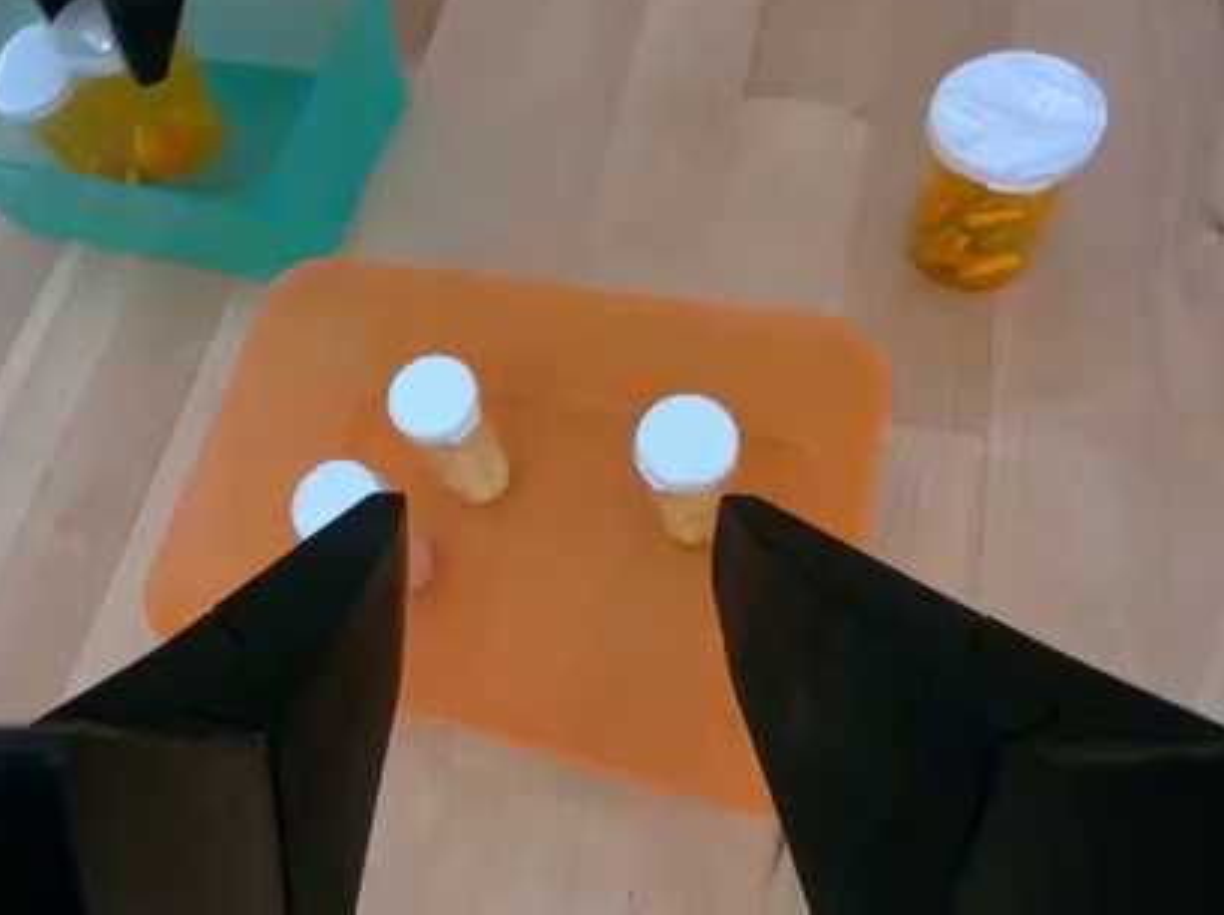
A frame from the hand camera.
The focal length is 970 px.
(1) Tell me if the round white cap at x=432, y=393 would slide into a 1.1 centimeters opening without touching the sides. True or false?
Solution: false
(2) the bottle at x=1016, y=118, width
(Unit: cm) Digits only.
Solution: 4.1
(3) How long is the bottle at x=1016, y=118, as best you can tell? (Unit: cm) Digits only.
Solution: 7.6
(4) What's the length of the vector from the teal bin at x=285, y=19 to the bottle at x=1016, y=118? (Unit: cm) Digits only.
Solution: 29.2
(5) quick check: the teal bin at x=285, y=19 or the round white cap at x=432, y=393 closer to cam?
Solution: round white cap
